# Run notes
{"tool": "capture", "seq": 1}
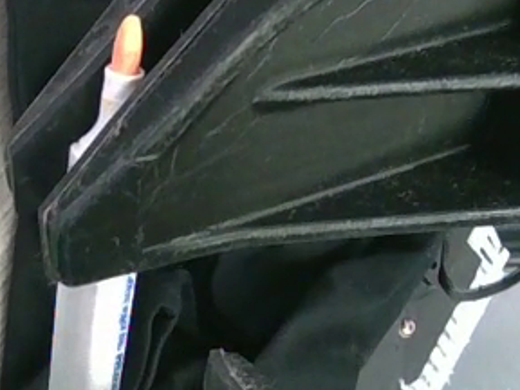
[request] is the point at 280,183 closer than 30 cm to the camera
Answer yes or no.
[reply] yes
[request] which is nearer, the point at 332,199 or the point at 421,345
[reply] point at 332,199
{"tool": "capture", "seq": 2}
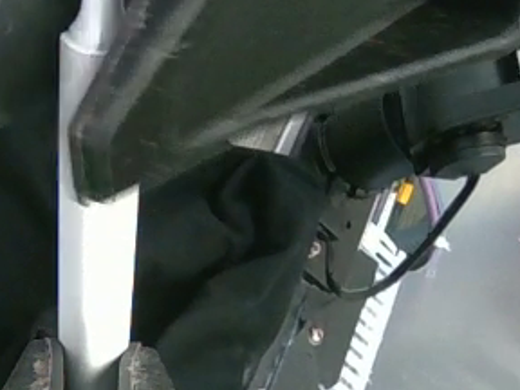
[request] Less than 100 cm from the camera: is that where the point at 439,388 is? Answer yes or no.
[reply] yes
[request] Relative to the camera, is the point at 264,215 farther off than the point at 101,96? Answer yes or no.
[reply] yes
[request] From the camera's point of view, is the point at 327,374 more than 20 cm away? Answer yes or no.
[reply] yes
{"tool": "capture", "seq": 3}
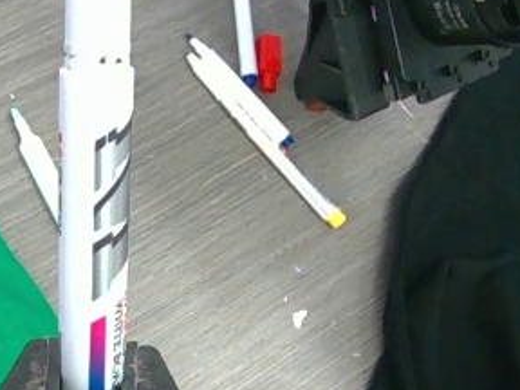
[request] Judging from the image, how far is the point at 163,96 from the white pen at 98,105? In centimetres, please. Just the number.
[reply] 35
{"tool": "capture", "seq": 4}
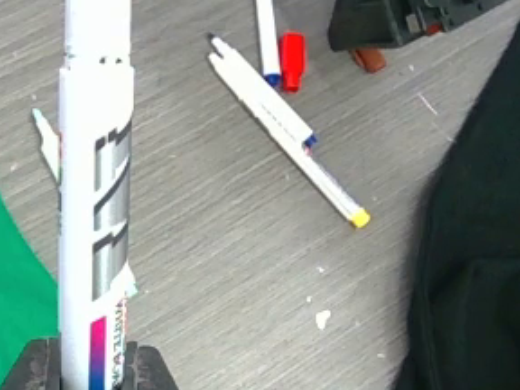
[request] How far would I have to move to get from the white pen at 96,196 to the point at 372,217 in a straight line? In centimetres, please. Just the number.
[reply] 37
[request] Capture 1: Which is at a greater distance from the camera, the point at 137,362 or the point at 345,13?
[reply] point at 137,362
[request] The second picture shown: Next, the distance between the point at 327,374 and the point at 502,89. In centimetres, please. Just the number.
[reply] 19
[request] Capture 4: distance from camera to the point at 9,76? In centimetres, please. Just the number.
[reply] 41
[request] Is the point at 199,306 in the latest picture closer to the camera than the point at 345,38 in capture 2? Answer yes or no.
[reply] no
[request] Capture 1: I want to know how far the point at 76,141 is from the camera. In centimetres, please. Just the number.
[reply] 12
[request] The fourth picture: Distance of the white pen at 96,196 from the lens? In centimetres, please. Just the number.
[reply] 10
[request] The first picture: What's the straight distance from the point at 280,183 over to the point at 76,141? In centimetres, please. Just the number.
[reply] 3
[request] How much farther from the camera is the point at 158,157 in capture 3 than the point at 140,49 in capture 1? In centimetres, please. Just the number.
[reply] 32
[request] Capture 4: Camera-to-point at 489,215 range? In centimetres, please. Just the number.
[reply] 47
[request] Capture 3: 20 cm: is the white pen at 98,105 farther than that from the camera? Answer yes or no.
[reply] no
